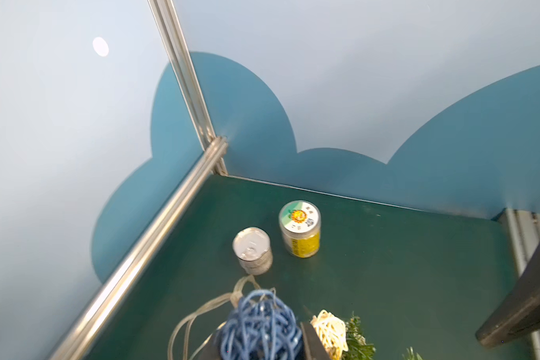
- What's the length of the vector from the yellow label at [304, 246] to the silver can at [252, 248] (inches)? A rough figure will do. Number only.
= 4
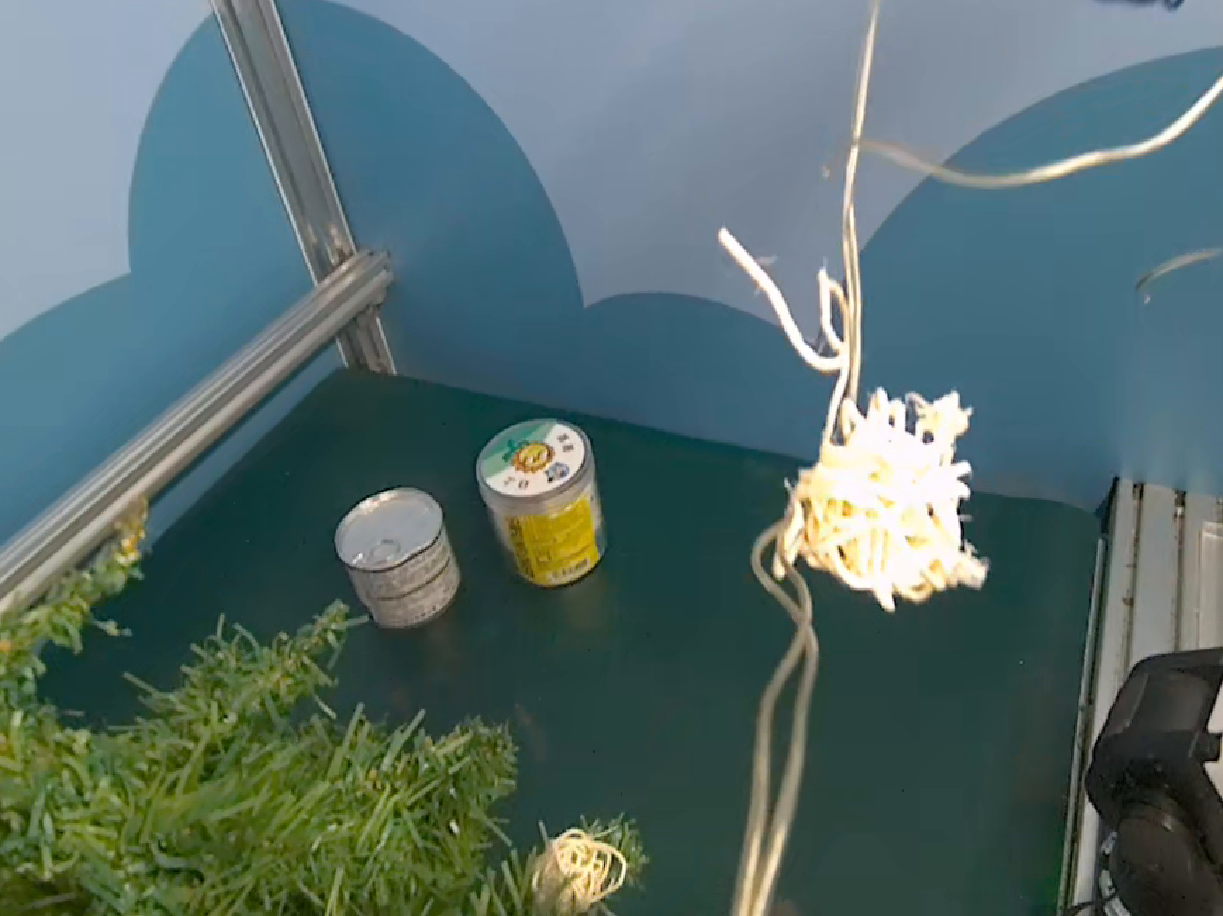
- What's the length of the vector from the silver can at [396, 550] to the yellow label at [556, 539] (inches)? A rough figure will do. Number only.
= 4
